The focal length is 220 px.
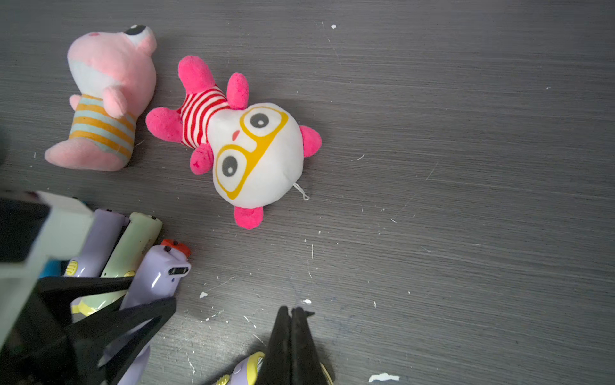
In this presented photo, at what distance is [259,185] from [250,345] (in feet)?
0.60

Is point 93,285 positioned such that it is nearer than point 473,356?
Yes

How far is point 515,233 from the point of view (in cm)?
25.3

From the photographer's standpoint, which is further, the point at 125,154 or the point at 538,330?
the point at 125,154

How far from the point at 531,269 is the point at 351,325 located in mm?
212

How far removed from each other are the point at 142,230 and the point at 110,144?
11.4 centimetres

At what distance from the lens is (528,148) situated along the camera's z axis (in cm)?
27.0

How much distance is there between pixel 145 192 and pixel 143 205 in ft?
0.06

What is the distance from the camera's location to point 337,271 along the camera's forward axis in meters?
0.27

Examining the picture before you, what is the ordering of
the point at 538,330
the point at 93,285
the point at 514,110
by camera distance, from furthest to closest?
the point at 514,110 > the point at 538,330 > the point at 93,285

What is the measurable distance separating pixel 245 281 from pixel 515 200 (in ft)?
1.14

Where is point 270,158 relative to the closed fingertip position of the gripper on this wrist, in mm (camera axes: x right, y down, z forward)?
(-28, -84, 126)

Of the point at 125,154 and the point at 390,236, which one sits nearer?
the point at 390,236

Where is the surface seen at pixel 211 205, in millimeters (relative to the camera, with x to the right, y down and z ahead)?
(-120, 15, 306)

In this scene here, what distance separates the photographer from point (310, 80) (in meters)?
0.33

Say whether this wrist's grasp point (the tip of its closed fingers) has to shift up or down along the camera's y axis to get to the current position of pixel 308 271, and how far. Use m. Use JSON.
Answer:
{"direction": "down", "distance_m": 0.040}

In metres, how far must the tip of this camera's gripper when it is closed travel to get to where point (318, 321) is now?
0.19

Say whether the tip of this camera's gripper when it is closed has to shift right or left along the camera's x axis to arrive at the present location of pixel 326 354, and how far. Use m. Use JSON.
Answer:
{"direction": "right", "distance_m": 0.035}

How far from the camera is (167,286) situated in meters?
0.19

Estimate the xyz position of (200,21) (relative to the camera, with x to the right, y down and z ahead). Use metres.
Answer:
(-0.169, -0.286, 0.382)

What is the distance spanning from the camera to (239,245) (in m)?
0.29

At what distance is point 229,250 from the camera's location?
29.0 centimetres

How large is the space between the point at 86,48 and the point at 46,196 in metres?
0.25

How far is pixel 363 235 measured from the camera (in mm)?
273

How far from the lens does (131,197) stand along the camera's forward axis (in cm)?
32.5

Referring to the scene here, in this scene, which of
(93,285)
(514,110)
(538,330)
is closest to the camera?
(93,285)

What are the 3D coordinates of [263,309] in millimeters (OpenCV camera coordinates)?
(-41, 134, 269)
